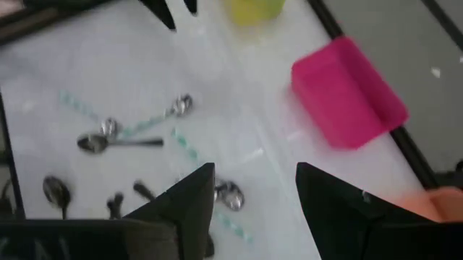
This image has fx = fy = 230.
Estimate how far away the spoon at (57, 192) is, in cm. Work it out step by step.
Physical span ≈ 6.9 cm
Opposite edges: (45, 177), (67, 206)
Span in the image = sqrt((67 - 45)^2 + (206 - 177)^2) = 36 px
Distance from the camera = focal length * physical span / span in the image = 230 * 6.9 / 36 = 44.1 cm
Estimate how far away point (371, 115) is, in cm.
45.2
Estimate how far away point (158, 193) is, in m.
0.45
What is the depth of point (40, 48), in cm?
54.8
